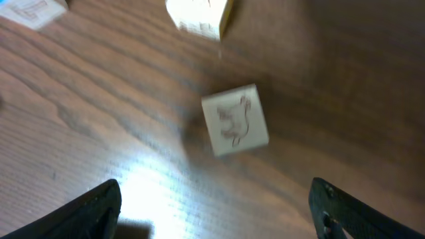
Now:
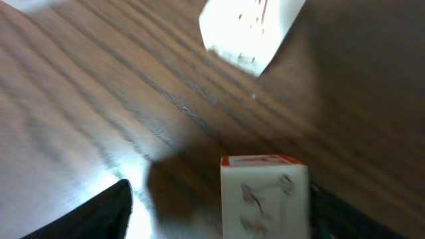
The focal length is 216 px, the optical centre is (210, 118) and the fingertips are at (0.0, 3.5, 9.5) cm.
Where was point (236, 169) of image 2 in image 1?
[211, 100]
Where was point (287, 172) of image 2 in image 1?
[244, 94]
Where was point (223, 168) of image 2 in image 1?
[203, 102]
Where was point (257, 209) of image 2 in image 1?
[230, 122]
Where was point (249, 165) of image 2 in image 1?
[219, 96]
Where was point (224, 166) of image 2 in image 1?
[204, 102]
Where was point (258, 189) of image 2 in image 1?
[228, 110]
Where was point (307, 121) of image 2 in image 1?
[262, 65]
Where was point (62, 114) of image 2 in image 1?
[83, 100]
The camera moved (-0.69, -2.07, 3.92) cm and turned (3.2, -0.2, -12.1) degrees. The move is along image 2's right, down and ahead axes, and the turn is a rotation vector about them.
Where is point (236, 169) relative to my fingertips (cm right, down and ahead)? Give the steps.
Same point in image 1: (211, 100)
Lens distortion: small
Without the rotation = (211, 100) rotated by (-3.2, 0.2, 12.1) degrees = (214, 113)
Disparity in y = 113 − 169 = -56 px
Pixels from centre = 113 − 118 = -5 px
Depth = (focal length × move down − pixels from centre × move ahead) ÷ disparity = (216 × (-2.07) − (-5) × 3.92) ÷ (-56) = (-447.12 − (-19.6)) ÷ (-56) = -427.52 ÷ (-56) = 7.6 cm
Right of the camera = (x − centre x) × depth ÷ focal length = (236 − 210) × 7.6 ÷ 216 = 0.9 cm
Down from the camera = (y − centre y) × depth ÷ focal length = (169 − 118) × 7.6 ÷ 216 = 1.8 cm
From the fingertips = (right, down, depth) − fingertips = (0.9, 1.8, 7.6) − (0.0, 3.5, 9.5) = (0.9, -1.7, -1.9) cm
Between the fingers? no
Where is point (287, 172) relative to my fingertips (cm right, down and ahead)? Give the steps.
Same point in image 1: (244, 94)
Lens distortion: small
Without the rotation = (244, 94) rotated by (-3.2, 0.2, 12.1) degrees = (248, 114)
Disparity in y = 114 − 172 = -58 px
Pixels from centre = 114 − 118 = -4 px
Depth = (focal length × move down − pixels from centre × move ahead) ÷ disparity = (216 × (-2.07) − (-4) × 3.92) ÷ (-58) = (-447.12 − (-15.68)) ÷ (-58) = -431.44 ÷ (-58) = 7.4 cm
Right of the camera = (x − centre x) × depth ÷ focal length = (287 − 210) × 7.4 ÷ 216 = 2.6 cm
Down from the camera = (y − centre y) × depth ÷ focal length = (172 − 118) × 7.4 ÷ 216 = 1.9 cm
From the fingertips = (right, down, depth) − fingertips = (2.6, 1.9, 7.4) − (0.0, 3.5, 9.5) = (2.6, -1.6, -2.1) cm
Between the fingers? no
